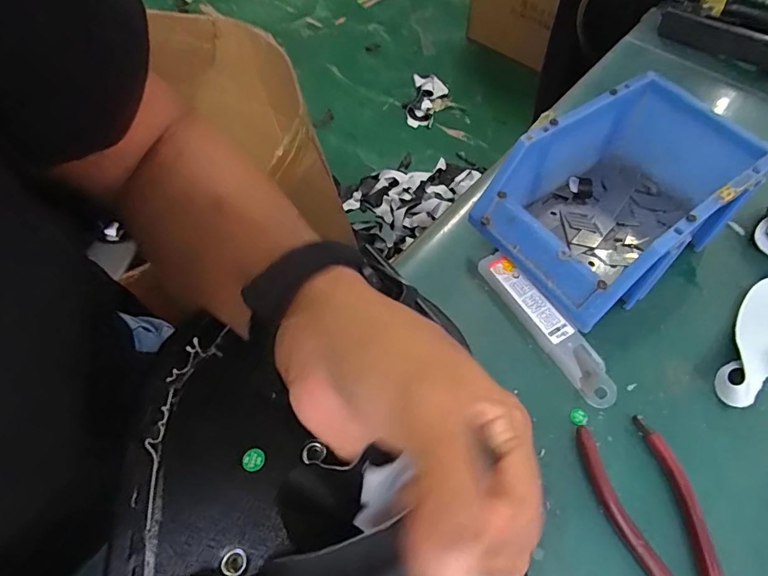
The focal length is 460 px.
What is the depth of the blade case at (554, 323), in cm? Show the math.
Edge pixels: (488, 255), (612, 404)
Real span ≈ 13.2 cm
Span in pixels = √((612 − 488)² + (404 − 255)²) = 194 px
Depth = focal length × real span / span in pixels = 460 × 13.2 / 194 = 31.3 cm
